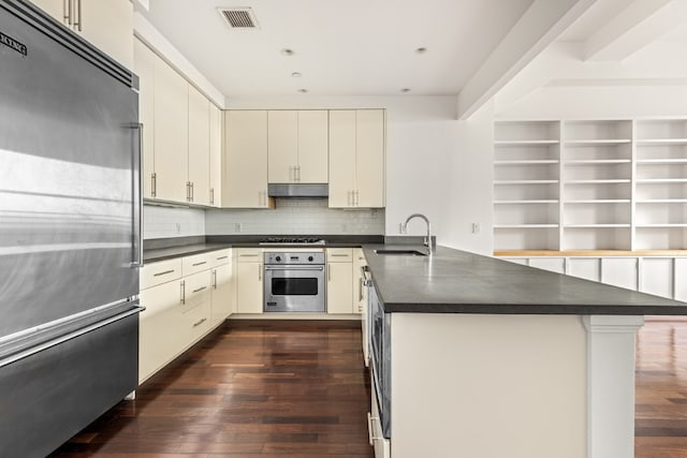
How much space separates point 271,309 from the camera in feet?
14.8

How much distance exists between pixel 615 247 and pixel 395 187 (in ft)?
9.35

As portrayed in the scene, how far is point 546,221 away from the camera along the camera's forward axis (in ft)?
16.5

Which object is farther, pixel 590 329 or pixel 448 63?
pixel 448 63

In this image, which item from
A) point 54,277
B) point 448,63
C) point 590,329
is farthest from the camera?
point 448,63

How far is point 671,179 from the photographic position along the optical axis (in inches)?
186

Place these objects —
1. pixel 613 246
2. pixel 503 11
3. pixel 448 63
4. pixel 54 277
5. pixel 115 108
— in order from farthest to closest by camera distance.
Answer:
pixel 613 246 → pixel 448 63 → pixel 503 11 → pixel 115 108 → pixel 54 277

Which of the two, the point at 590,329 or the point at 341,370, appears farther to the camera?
the point at 341,370

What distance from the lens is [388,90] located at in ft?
14.6

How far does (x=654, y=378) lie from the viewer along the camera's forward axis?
2.89 metres

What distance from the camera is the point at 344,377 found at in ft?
9.50

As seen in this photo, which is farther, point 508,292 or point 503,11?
point 503,11

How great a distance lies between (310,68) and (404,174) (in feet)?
5.27

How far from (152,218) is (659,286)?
5563 mm

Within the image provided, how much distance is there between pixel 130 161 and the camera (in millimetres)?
2246

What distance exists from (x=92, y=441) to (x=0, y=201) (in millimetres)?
1342

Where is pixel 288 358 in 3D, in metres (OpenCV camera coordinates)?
(-0.45, 1.07, 3.29)

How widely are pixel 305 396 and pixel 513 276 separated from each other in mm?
1543

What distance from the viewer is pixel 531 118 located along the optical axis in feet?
15.7

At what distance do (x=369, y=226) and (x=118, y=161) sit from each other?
3.26m

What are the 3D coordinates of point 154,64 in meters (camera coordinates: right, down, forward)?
(-1.45, -1.26, 3.07)

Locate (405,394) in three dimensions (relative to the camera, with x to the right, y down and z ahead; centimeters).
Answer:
(19, 52, 126)

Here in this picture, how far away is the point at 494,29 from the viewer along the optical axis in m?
3.00
